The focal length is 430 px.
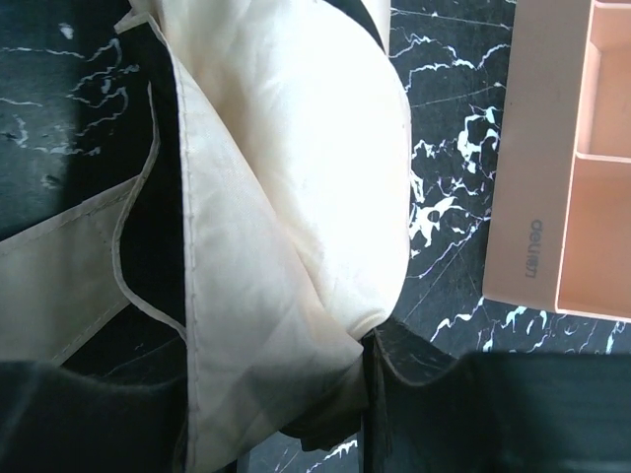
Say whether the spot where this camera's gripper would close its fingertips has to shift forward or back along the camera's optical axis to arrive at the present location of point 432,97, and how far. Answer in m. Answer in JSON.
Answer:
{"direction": "forward", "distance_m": 0.057}

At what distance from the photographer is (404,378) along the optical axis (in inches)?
2.41

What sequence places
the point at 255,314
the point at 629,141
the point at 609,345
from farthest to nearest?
the point at 609,345
the point at 629,141
the point at 255,314

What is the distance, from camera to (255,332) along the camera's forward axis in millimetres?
72

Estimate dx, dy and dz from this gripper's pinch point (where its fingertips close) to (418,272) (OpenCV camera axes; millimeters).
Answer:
(54, -1, 60)

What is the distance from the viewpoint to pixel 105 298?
122 mm

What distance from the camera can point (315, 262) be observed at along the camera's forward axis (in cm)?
9.1

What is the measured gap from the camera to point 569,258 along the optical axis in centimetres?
26.5

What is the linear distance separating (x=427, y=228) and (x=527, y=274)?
2.56 inches

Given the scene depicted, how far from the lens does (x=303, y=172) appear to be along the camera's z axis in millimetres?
91

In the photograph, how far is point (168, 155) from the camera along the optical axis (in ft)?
0.422

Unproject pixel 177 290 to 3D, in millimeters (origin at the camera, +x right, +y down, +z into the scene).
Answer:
(-41, 16, 129)

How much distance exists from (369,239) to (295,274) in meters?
0.026

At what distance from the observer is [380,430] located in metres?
0.074

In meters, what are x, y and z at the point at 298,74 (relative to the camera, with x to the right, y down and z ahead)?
(-0.004, -0.034, 0.090)

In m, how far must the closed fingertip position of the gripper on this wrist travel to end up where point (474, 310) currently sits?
0.135

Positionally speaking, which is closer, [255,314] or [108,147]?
[255,314]

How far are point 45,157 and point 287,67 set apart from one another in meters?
0.071

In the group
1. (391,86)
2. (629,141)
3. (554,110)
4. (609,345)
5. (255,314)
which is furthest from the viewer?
(609,345)

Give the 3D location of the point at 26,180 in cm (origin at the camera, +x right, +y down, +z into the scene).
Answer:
(-7.4, -1.4, 11.2)

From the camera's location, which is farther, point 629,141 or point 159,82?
point 629,141

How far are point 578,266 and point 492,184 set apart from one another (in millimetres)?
81

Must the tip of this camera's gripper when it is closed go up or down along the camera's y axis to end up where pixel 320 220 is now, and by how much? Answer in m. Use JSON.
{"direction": "up", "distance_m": 0.023}

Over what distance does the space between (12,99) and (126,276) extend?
0.053 metres

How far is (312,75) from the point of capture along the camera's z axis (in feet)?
0.300

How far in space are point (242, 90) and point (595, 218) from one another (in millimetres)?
251

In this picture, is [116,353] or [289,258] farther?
[116,353]
